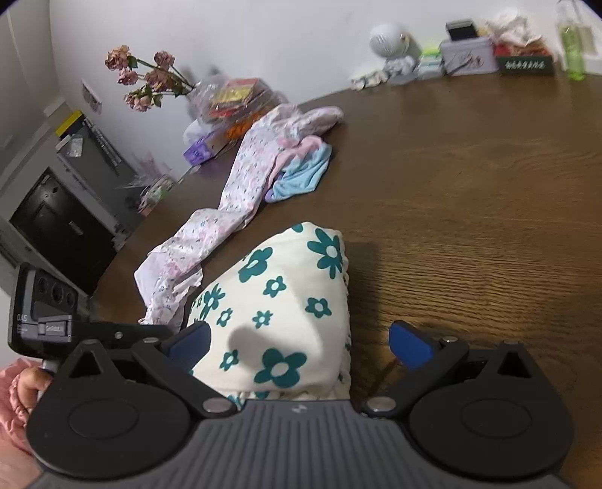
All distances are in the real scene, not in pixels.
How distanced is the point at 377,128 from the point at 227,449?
0.431 m

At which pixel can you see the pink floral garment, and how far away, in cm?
[233,195], 44.3 cm

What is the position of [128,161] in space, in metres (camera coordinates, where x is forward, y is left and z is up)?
(2.439, 1.814, 0.982)

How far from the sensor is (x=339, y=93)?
0.619 m

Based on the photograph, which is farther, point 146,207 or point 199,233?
point 146,207

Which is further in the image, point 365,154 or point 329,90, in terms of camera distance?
point 329,90

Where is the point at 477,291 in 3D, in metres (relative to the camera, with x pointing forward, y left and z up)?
(0.161, -0.118, -0.024)

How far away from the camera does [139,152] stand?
2.028 m

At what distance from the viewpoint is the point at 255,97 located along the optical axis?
2.436 ft

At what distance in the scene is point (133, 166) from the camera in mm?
2451

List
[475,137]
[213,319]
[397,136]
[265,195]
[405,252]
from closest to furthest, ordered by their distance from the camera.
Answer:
[213,319] → [405,252] → [475,137] → [397,136] → [265,195]

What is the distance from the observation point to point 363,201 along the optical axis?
0.289m

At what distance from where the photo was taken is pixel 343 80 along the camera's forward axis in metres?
0.615

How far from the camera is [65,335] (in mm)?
146

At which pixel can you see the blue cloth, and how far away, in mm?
(304, 175), 369 mm

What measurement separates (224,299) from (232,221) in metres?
0.211

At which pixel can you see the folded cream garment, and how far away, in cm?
(285,305), 16.4 cm

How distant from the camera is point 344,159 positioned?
37.1 centimetres

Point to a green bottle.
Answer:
[572,49]

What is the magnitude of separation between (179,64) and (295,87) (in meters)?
0.553

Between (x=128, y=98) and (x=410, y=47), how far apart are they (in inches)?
39.94
